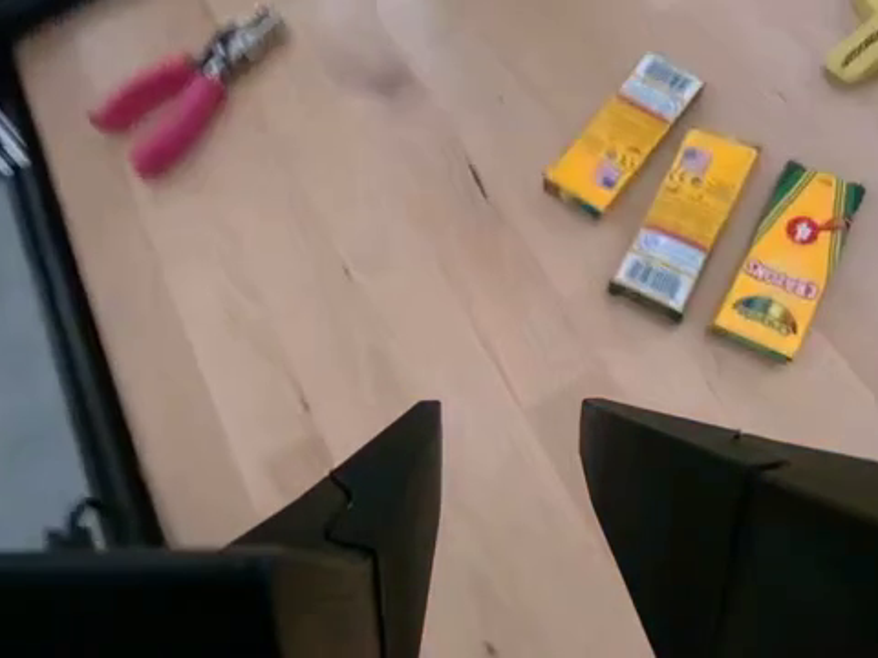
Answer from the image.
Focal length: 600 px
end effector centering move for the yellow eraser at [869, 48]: Right 20.1 centimeters, up 8.4 centimeters
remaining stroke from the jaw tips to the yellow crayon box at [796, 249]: 18.2 centimeters
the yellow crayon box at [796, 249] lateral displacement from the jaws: Right 14.9 centimeters
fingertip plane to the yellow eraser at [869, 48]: 24.4 centimeters
